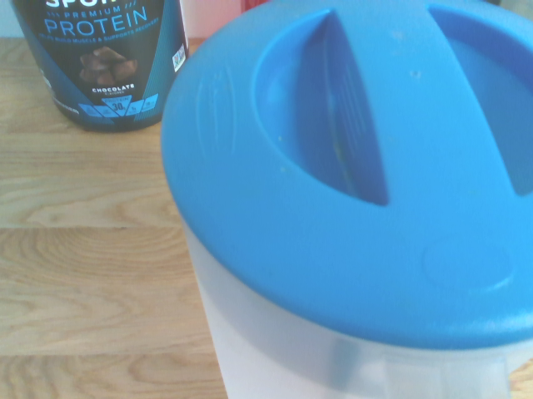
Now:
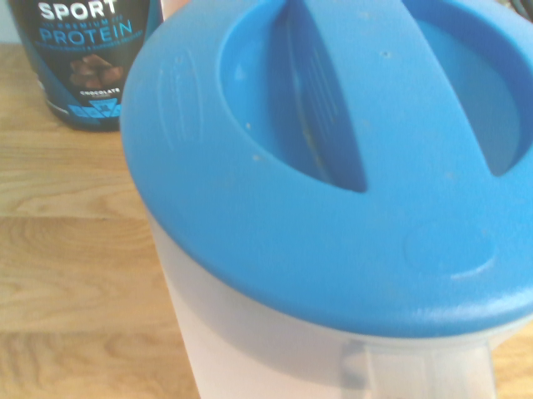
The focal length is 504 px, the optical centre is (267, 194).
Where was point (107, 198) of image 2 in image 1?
[125, 204]
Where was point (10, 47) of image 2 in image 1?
[12, 41]
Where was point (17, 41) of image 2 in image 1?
[20, 35]
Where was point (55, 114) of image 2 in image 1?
[64, 114]
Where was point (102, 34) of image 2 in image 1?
[113, 23]
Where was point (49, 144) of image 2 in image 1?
[59, 146]
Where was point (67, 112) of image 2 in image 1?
[77, 112]
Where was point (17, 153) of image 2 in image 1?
[25, 157]
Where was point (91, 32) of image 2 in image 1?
[101, 21]
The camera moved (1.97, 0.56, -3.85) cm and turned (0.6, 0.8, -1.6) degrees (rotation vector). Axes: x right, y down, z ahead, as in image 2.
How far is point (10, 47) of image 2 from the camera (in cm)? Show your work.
Match in image 1: (12, 41)
Lens distortion: small
Corrected for the turn = (12, 41) rotated by (-0.6, -0.8, 1.6) degrees = (8, 39)
Disparity in y = 39 − 47 = -8 px, too small to triangulate
Depth by eye ≈ 56.8 cm
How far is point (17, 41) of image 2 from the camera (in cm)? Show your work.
Match in image 1: (20, 35)
Lens distortion: small
Corrected for the turn = (20, 35) rotated by (-0.6, -0.8, 1.6) degrees = (17, 33)
Disparity in y = 33 − 41 = -8 px, too small to triangulate
Depth by eye ≈ 57.4 cm
